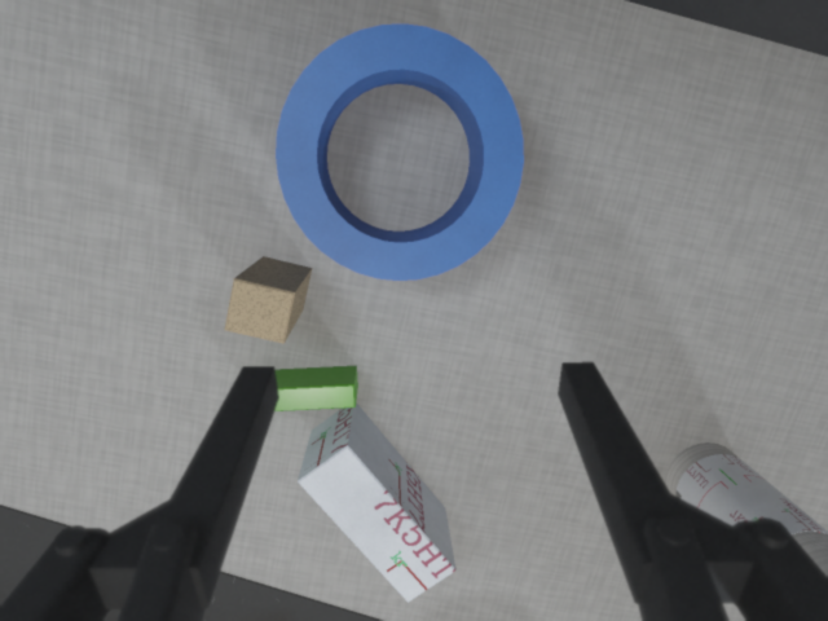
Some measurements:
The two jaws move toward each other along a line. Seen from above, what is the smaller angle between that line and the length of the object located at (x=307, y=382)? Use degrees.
around 1 degree
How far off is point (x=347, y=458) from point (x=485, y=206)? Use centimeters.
around 14.0cm
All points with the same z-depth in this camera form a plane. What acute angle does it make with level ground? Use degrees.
around 15 degrees
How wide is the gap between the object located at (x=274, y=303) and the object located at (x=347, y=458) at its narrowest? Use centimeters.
around 6.1cm
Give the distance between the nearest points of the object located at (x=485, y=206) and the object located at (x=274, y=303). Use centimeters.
around 1.9cm
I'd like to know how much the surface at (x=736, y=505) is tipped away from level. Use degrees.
around 90 degrees
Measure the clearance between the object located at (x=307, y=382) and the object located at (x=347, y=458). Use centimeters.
around 0.8cm
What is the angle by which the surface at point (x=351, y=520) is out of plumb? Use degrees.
around 90 degrees
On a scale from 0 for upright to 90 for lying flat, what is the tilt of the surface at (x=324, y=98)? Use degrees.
around 90 degrees
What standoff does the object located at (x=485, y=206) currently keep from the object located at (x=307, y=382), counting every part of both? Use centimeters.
around 6.2cm
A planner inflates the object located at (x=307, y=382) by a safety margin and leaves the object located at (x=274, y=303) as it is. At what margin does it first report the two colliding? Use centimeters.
around 3.5cm
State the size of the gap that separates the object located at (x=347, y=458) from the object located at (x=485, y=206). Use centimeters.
around 8.3cm
